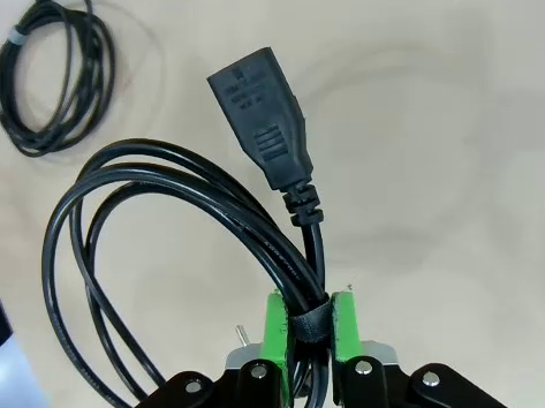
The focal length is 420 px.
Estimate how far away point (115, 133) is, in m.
0.304
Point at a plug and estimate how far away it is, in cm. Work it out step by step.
Location: (256, 98)
Edge pixels: (239, 140), (299, 108)
Apparent span = sqrt((299 - 239)**2 + (140 - 108)**2) = 68 px
True span ~ 2.2 cm
Depth = focal length * true span / apparent span = 420 * 2.2 / 68 = 13.6 cm
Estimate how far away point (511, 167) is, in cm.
29.0
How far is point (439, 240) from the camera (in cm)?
30.7
